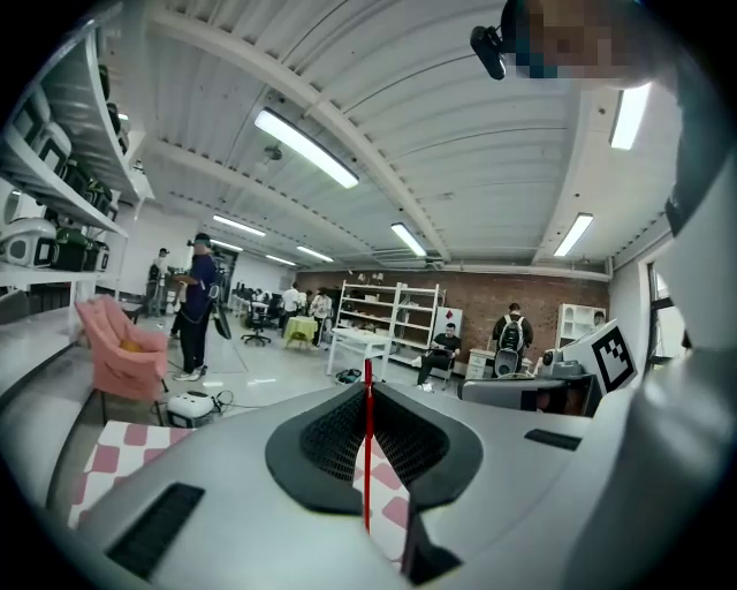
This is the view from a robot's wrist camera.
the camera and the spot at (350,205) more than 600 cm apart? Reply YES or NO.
NO

